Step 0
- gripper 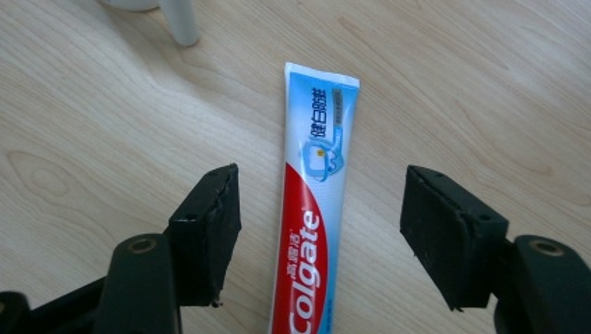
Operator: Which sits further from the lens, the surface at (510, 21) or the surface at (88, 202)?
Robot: The surface at (510, 21) is deeper.
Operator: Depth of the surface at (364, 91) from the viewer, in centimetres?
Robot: It's about 23.8cm away.
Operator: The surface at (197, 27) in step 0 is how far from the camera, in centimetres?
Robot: Close to 21.3cm.
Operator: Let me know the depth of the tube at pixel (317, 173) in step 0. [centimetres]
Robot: Close to 19.3cm.
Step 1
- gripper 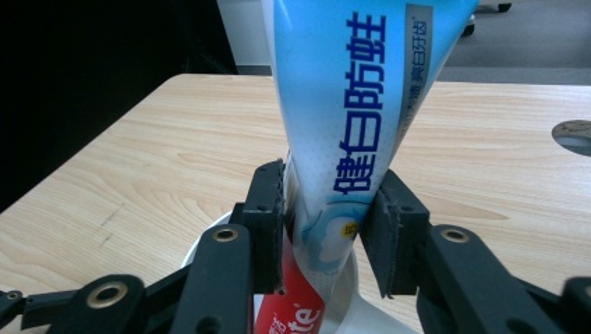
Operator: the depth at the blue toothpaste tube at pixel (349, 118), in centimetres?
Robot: Around 6.9cm.
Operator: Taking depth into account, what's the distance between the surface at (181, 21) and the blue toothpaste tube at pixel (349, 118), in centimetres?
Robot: Somewhere around 143.5cm.
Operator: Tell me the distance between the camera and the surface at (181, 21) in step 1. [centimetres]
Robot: About 127.4cm.
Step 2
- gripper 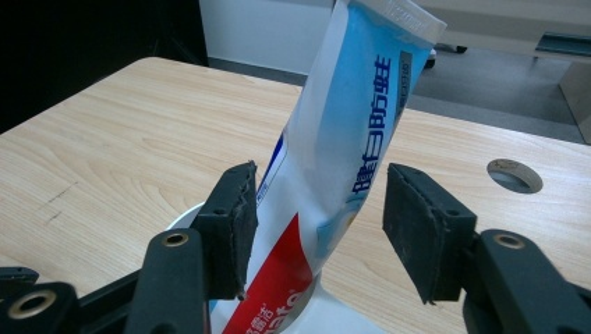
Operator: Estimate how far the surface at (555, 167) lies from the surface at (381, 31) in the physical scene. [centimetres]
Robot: I get 35.3cm.
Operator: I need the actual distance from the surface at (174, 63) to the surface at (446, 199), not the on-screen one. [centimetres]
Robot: They're about 51.1cm apart.
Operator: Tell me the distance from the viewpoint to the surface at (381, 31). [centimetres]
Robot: Roughly 7.1cm from the viewpoint.
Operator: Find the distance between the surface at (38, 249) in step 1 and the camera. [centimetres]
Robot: Around 29.5cm.
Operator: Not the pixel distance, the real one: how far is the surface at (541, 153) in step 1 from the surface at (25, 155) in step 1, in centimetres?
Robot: It's about 140.6cm.
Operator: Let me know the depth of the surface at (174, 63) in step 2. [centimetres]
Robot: Roughly 49.4cm.
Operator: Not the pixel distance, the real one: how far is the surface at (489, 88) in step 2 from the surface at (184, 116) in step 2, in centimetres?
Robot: Around 166.7cm.
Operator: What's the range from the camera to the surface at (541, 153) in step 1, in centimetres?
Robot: Looks like 25.7cm.
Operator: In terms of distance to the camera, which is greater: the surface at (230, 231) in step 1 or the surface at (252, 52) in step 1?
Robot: The surface at (252, 52) in step 1 is farther.
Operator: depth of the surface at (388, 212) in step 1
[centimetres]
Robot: The camera is 7.7cm from the surface at (388, 212) in step 1.
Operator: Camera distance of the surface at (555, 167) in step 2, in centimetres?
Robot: I'd estimate 31.5cm.
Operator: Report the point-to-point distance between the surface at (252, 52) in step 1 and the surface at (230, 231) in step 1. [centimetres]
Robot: It comes to 169.1cm.
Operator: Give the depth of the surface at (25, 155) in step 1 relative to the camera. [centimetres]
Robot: 105.6cm or so.
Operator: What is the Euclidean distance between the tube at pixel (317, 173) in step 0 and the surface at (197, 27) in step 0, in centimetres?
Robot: The distance is about 13.4cm.
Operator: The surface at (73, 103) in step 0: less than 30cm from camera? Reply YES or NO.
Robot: YES
